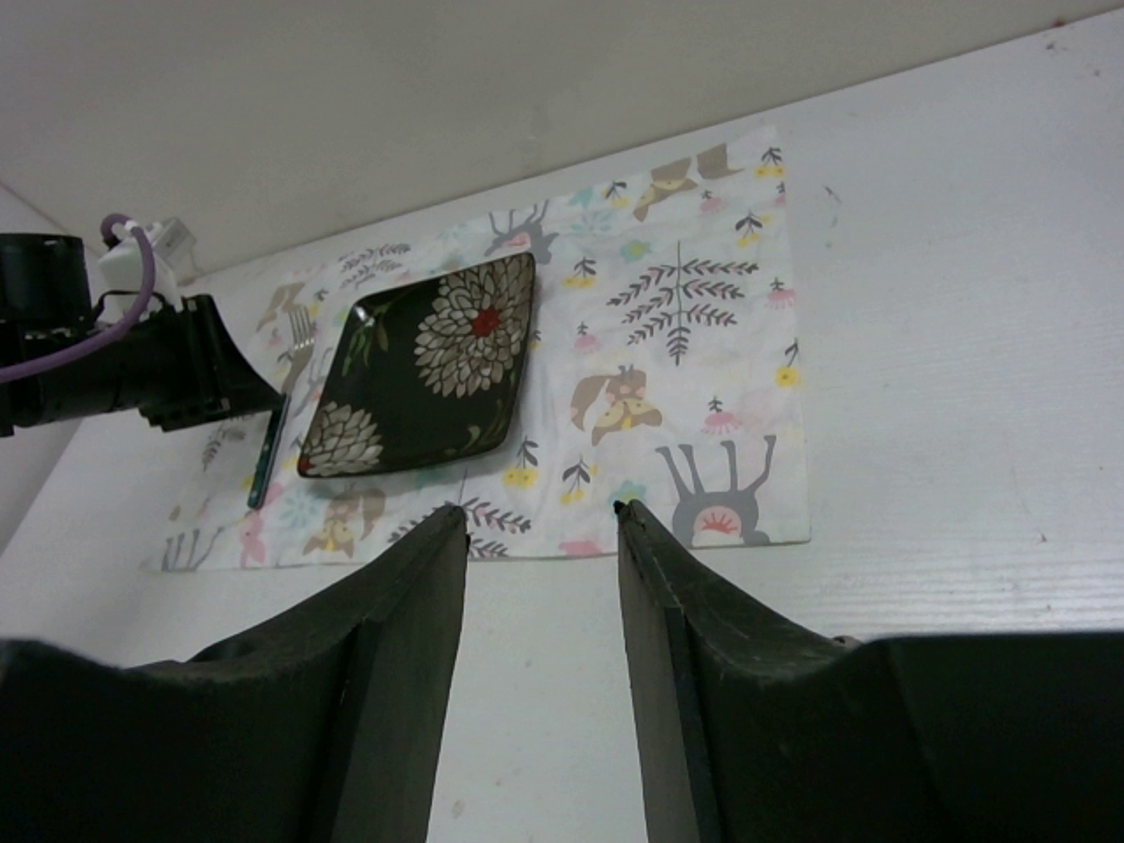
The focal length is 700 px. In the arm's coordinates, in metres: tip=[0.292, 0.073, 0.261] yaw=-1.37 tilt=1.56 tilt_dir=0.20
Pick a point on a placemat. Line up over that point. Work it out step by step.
Placemat: pixel (661, 399)
Going straight down, the gripper lands at: (778, 766)
Error right in the image: about -0.029 m
Error up in the image: about 0.223 m
Image right, in the arm's axes = (cos(yaw), sin(yaw)) = (cos(-1.37), sin(-1.37)) = (0.199, -0.980)
Image up, in the arm's axes = (-sin(yaw), cos(yaw)) = (0.980, 0.199)
Move = error right * image right + error up * image up = -0.029 * (0.199, -0.980) + 0.223 * (0.980, 0.199) = (0.213, 0.073) m
Target = tip + move = (0.292, 0.073) + (0.213, 0.073) = (0.505, 0.146) m
Distance to move = sqrt(0.213^2 + 0.073^2) = 0.225 m
Lined up to begin with (within 0.02 m)? 0.225 >= 0.02, so no
